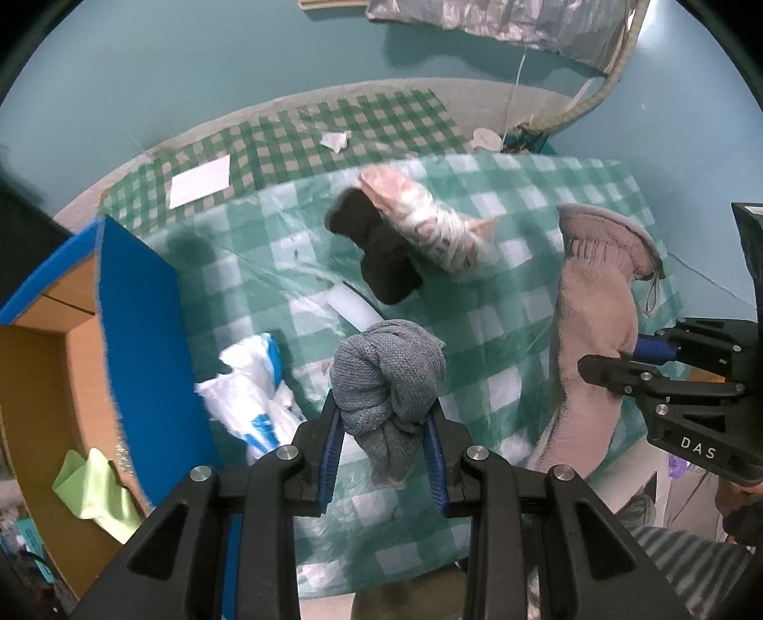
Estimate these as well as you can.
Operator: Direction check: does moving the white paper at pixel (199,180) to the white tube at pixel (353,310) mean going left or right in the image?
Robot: right
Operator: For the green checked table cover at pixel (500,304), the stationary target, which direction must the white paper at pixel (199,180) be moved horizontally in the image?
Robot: right
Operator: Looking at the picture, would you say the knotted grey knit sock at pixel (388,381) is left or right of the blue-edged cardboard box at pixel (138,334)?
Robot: right
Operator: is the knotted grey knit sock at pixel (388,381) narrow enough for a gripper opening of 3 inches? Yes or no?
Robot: yes
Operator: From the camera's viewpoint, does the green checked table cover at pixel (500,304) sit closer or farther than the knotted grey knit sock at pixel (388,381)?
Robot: farther
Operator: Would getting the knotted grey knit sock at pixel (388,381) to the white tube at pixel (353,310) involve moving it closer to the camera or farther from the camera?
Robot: farther
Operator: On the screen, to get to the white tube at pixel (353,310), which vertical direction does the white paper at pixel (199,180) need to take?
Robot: down
